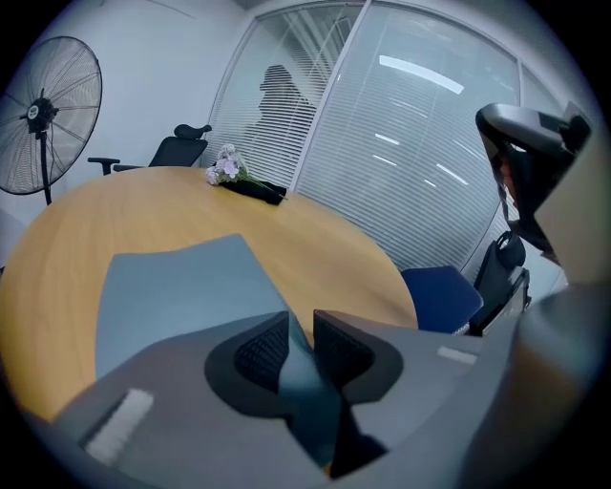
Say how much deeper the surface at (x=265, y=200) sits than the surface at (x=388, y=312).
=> 10.3 in.
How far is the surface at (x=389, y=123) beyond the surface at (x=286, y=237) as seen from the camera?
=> 9.4 in.
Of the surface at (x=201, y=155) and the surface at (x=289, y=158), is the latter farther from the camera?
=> No.
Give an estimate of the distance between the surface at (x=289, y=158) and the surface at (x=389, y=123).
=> 23.2 in.
